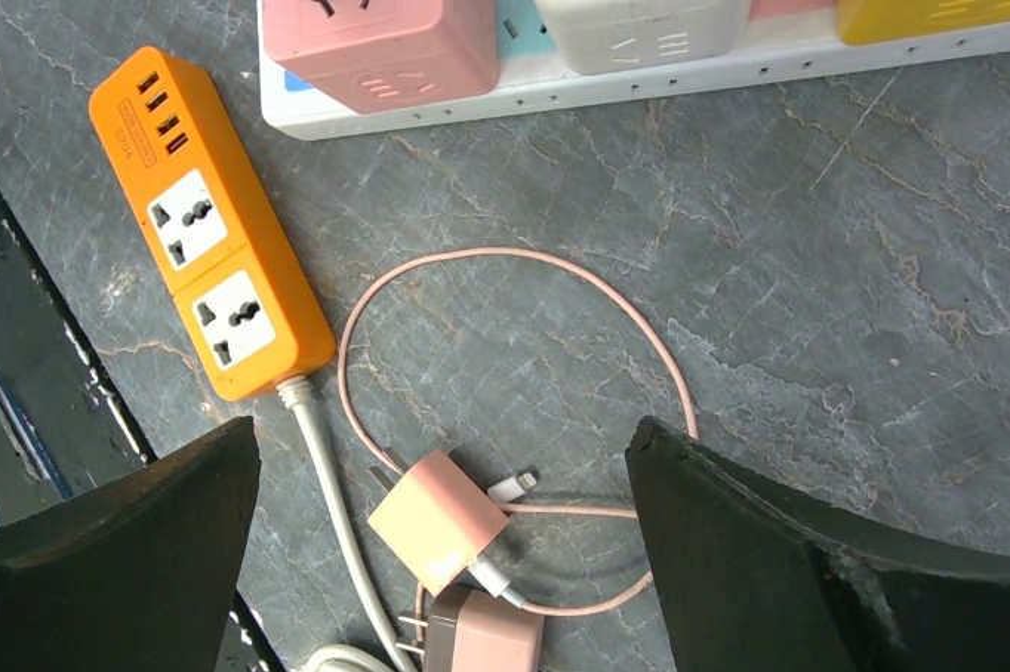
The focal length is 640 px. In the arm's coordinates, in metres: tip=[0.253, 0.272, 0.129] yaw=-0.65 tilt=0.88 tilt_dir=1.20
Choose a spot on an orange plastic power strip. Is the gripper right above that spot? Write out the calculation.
Orange plastic power strip: pixel (228, 265)
Going straight down, the gripper lands at: (538, 383)
Error right in the image ~ -0.128 m
Error up in the image ~ 0.050 m
Image right, in the arm's axes = (cos(yaw), sin(yaw)) = (cos(-0.65), sin(-0.65)) = (0.796, -0.605)
Image up, in the arm's axes = (-sin(yaw), cos(yaw)) = (0.605, 0.796)
Move = error right * image right + error up * image up = -0.128 * (0.796, -0.605) + 0.050 * (0.605, 0.796) = (-0.072, 0.117) m
Goal = tip + move = (0.253, 0.272) + (-0.072, 0.117) = (0.181, 0.389) m
Length of the move = sqrt((-0.072)**2 + 0.117**2) = 0.137 m
Lined up (within 0.02 m)? 0.137 >= 0.02, so no
